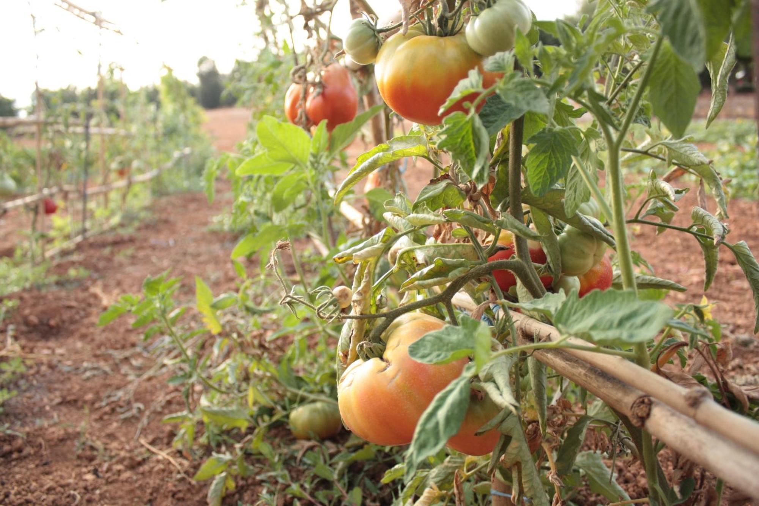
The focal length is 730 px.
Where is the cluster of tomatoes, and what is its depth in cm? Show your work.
Position in the image: (573, 259)
Edge pixels: (490, 260), (607, 257)
Span in the image = √((607 - 490)² + (260 - 257)²) = 117 px
Real span ≈ 8.5 cm
Distance = focal length · real span / span in the image = 730 · 8.5 / 117 = 53.0 cm
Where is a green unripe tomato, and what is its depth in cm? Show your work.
Position in the image: (315, 420)
Edge pixels: (290, 423), (339, 418)
Span in the image = √((339 - 290)² + (423 - 418)²) = 49 px
Real span ≈ 6.1 cm
Distance = focal length · real span / span in the image = 730 · 6.1 / 49 = 90.9 cm
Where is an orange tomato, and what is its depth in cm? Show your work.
Position in the image: (407, 392)
Edge pixels: (347, 369), (498, 433)
Span in the image = √((498 - 347)² + (433 - 369)²) = 164 px
Real span ≈ 10.3 cm
Distance = focal length · real span / span in the image = 730 · 10.3 / 164 = 45.8 cm
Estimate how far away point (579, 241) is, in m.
0.505
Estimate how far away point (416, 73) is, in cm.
43.9
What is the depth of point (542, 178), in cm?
41.6
